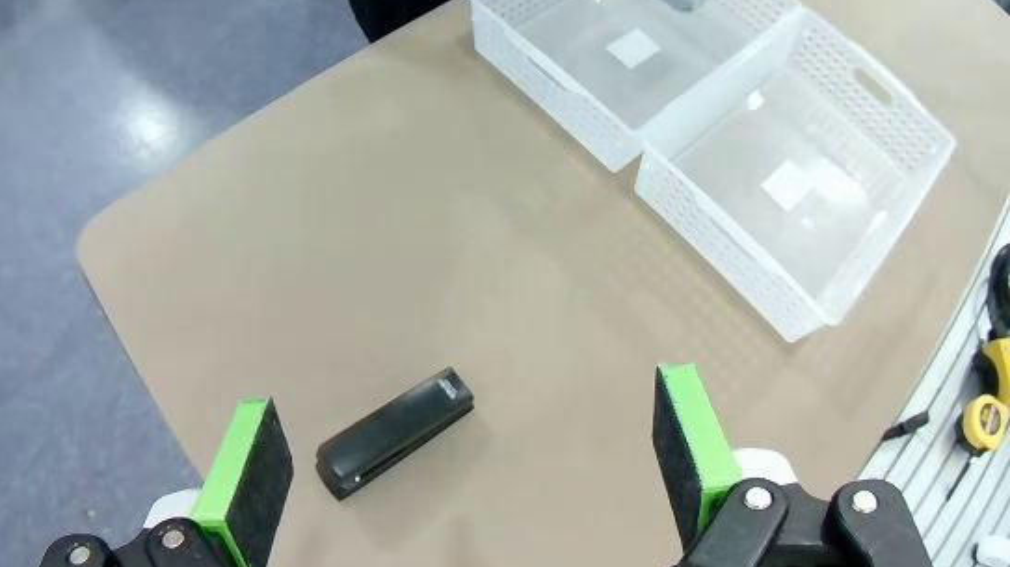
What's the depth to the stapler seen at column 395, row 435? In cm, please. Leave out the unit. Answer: 43.2
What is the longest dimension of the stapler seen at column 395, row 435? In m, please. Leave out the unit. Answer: 0.117
